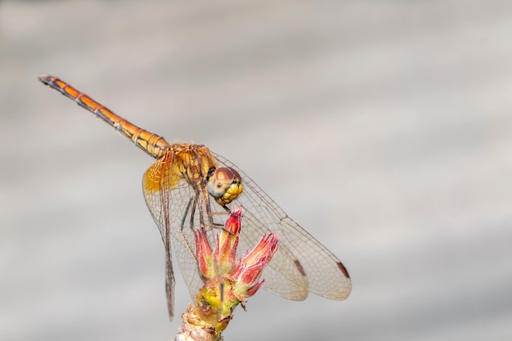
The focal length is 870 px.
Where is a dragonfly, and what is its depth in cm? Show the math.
Position in the image: (208, 204)
Edge pixels: (41, 79), (345, 298)
Span in pixels = √((345 − 41)² + (298 − 79)²) = 375 px
Physical span ≈ 4.7 cm
Depth = focal length × physical span / span in pixels = 870 × 4.7 / 375 = 10.9 cm
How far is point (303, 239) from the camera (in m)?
0.11
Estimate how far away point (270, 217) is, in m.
0.11
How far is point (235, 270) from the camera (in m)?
0.08
